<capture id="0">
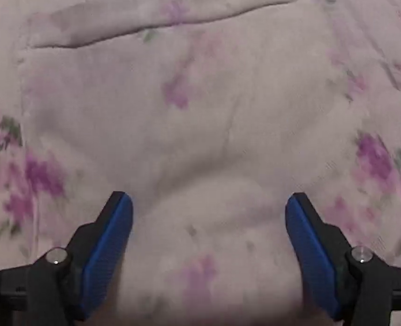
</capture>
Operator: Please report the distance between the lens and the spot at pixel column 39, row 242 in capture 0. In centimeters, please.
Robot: I'd say 11.1 centimeters.
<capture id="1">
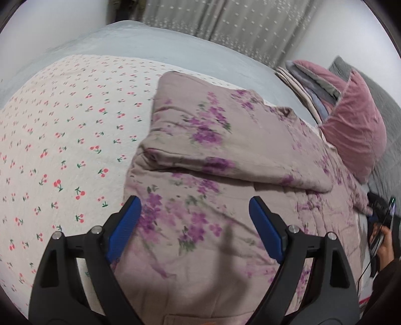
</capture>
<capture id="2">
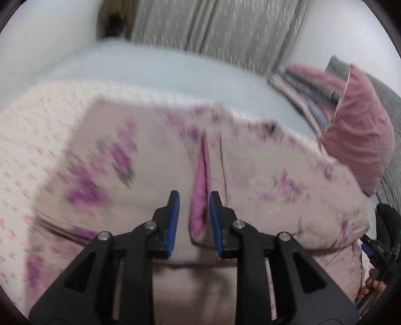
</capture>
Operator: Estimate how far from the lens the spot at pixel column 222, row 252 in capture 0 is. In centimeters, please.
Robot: Maybe 11.1 centimeters.
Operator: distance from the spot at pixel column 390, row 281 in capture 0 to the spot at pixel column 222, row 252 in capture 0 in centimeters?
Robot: Roughly 6.4 centimeters in a straight line.
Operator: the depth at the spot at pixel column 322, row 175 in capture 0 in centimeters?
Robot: Depth: 12.2 centimeters.
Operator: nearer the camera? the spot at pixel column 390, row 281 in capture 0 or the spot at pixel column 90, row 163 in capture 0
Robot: Going with the spot at pixel column 390, row 281 in capture 0.
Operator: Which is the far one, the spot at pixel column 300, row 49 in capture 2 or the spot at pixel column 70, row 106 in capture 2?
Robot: The spot at pixel column 300, row 49 in capture 2, I'd say.
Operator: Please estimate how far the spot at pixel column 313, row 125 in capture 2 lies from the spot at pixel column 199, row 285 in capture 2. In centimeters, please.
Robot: I get 78.5 centimeters.
